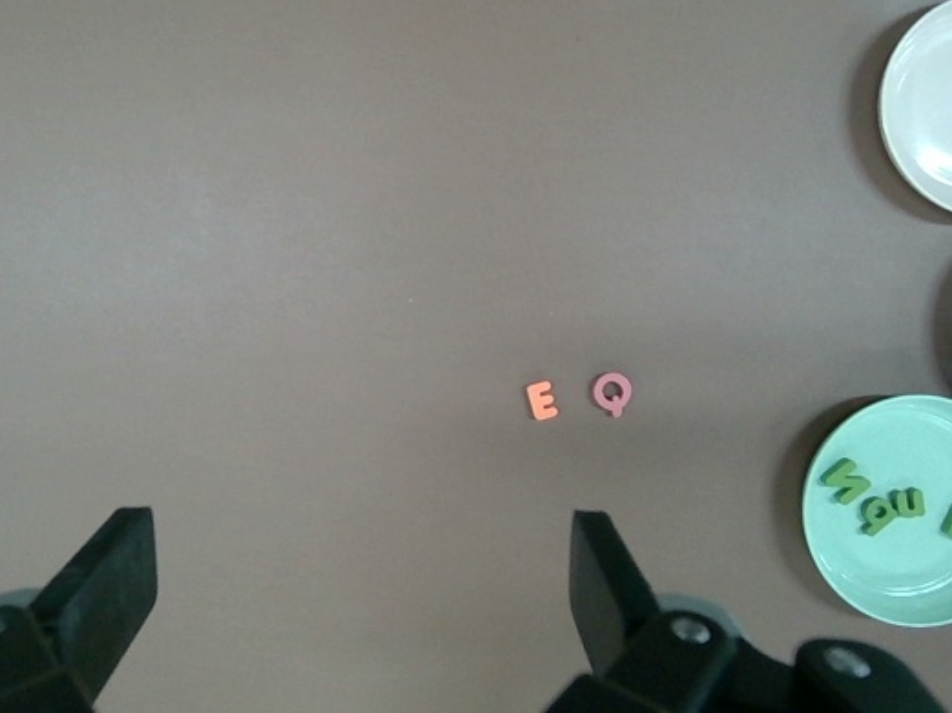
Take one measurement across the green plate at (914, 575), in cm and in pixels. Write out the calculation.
Real size ≈ 19.4 cm
Edges: (893, 398), (893, 622)
Size in the image = 622 - 398 = 224 px
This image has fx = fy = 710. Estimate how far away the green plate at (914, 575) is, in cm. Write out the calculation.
Distance from the camera = focal length · real size / size in the image = 710 · 19.4 / 224 = 61.5 cm
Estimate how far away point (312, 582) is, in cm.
62.5
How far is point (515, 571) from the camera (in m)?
0.63
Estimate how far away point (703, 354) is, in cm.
62.9
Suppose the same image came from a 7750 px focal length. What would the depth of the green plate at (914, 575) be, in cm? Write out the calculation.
Distance from the camera = focal length · real size / size in the image = 7750 · 19.4 / 224 = 671.2 cm
